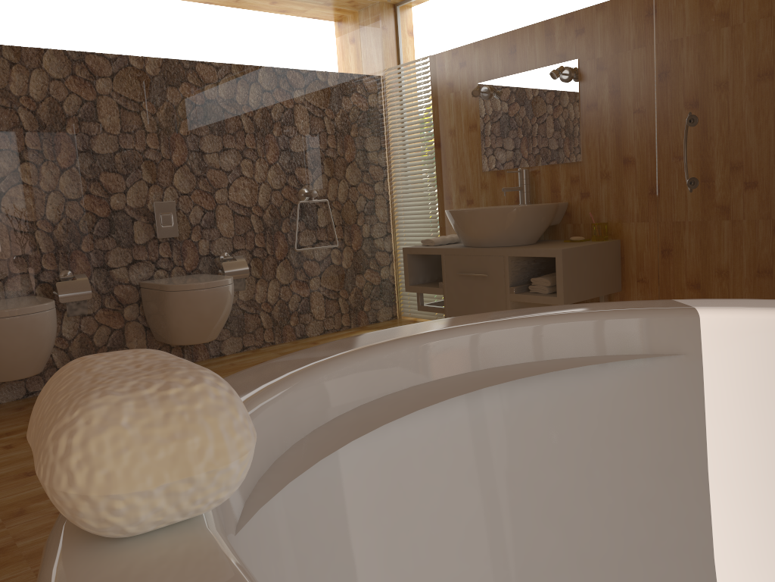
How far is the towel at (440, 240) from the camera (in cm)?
402.6
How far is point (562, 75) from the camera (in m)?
3.464
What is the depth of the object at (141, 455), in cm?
37.6
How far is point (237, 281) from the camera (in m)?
3.858
